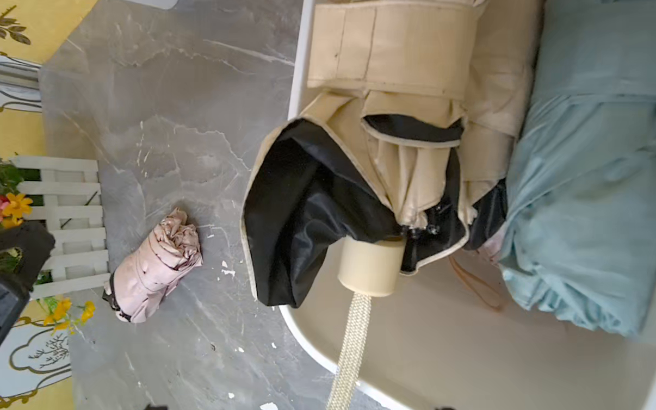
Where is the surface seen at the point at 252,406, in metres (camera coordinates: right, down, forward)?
(-0.089, 0.219, 0.411)

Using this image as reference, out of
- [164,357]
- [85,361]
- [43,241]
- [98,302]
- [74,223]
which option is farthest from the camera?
[85,361]

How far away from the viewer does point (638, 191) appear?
14.7 centimetres

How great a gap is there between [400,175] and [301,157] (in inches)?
1.63

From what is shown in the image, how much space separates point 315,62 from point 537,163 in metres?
0.102

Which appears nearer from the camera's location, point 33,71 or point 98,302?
point 98,302

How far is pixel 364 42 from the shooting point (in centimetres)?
15.7

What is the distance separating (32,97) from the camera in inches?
29.81

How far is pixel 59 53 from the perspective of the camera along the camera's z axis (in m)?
0.676

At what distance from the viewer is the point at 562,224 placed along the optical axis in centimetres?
15.5

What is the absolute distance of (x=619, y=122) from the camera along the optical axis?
14.9 centimetres

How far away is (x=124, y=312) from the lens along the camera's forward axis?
46.7cm

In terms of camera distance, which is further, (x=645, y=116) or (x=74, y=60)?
(x=74, y=60)

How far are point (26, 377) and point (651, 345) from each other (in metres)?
0.952

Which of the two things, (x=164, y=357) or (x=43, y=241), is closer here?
(x=43, y=241)

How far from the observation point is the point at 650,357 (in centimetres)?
12.9

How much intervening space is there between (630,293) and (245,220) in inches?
5.76

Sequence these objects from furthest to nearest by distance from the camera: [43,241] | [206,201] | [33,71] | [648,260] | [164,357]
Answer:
[33,71] → [164,357] → [206,201] → [43,241] → [648,260]

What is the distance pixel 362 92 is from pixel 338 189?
0.039 metres

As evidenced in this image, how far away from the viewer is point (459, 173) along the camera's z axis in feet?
0.537

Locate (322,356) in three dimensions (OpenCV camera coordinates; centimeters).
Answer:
(-0.4, 7.4, 18.8)

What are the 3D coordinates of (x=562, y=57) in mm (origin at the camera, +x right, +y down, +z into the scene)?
(95, -56, 164)

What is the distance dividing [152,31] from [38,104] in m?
0.480
